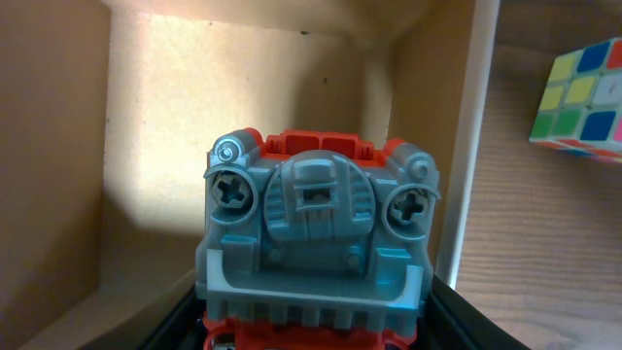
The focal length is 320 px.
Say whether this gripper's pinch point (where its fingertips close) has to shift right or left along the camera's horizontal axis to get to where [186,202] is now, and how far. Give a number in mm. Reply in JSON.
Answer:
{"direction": "left", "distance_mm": 77}

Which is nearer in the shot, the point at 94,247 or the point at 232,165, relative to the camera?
the point at 232,165

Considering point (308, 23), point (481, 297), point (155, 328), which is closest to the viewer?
point (155, 328)

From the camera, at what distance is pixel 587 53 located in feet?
0.574

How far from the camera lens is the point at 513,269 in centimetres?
21.4

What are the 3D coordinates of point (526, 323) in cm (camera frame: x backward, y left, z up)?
(-21.9, -15.3, -10.5)

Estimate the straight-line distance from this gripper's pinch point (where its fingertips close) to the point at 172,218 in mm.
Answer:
137

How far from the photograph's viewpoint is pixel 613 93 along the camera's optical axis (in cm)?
15.4

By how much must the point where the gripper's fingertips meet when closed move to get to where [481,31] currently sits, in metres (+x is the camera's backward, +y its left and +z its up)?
(-0.009, -0.058, 0.082)

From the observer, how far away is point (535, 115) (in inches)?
8.03

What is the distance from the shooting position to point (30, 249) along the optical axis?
143mm

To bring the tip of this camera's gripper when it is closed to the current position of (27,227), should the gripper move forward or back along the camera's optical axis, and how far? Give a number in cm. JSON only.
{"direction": "forward", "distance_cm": 4.6}

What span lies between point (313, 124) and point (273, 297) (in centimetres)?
14.3

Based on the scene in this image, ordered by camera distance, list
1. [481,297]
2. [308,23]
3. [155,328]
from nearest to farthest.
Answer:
[155,328] < [308,23] < [481,297]

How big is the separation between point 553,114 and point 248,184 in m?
0.203

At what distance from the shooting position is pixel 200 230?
0.663ft

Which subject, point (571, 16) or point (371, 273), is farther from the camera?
point (571, 16)

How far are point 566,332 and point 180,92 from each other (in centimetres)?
30.8

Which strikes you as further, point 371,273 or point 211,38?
point 211,38

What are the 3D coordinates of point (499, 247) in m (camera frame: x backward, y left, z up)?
(-0.213, -0.130, -0.050)

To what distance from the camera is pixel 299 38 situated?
193mm

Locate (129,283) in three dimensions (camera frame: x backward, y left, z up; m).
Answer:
(-0.204, 0.116, -0.071)

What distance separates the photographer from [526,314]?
8.59 inches

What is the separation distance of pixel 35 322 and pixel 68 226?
4.7cm

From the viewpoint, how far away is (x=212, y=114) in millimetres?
195

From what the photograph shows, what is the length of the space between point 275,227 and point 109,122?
0.175 meters

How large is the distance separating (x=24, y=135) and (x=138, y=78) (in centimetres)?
7.4
